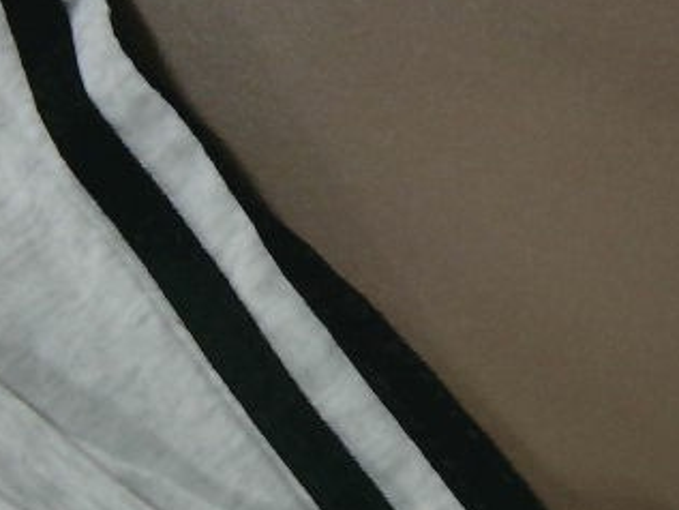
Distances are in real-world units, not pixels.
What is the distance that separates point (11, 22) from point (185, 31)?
0.117 feet

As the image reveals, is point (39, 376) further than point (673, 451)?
Yes

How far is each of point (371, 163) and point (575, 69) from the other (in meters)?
0.040

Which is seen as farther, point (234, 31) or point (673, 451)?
point (234, 31)

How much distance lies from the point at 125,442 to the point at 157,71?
0.231 ft

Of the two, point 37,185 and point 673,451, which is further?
point 37,185

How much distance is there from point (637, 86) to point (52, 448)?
12.6 centimetres

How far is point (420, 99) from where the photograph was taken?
17.8cm

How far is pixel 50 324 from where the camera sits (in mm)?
193

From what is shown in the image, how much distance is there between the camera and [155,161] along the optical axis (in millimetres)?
189

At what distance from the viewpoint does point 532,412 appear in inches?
6.67

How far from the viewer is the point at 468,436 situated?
0.172m

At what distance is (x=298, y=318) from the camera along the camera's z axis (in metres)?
0.179

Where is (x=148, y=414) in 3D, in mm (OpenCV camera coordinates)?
(-35, 30, 185)

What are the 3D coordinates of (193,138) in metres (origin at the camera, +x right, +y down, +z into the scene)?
(-0.027, -0.022, 0.187)

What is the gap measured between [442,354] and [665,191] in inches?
1.87

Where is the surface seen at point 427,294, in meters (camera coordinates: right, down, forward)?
(0.016, 0.007, 0.175)

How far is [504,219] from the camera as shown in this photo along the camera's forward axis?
0.173 meters

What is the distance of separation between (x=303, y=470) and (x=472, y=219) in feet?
0.178

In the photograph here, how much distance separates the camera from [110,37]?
0.193 meters

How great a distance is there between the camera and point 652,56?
168mm
